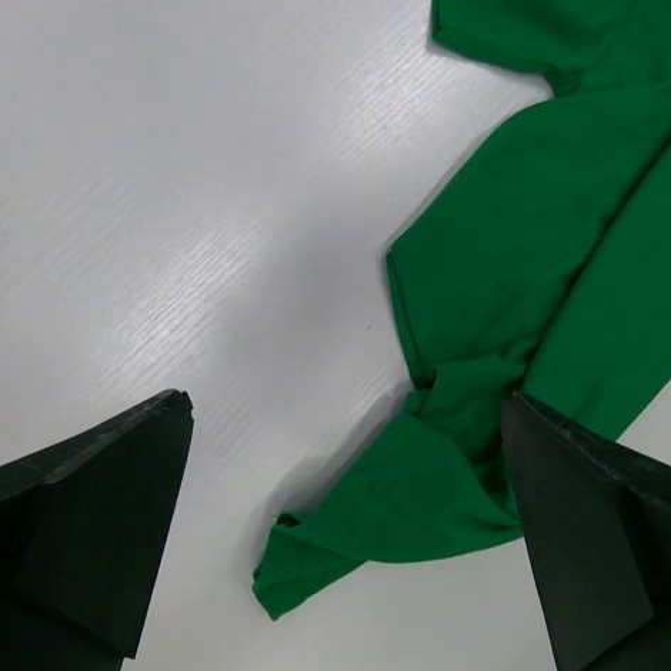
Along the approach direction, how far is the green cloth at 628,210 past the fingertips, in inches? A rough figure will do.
6
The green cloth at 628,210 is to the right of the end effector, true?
Yes.
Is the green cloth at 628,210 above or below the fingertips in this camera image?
Above.
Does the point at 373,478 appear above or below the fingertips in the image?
Below.
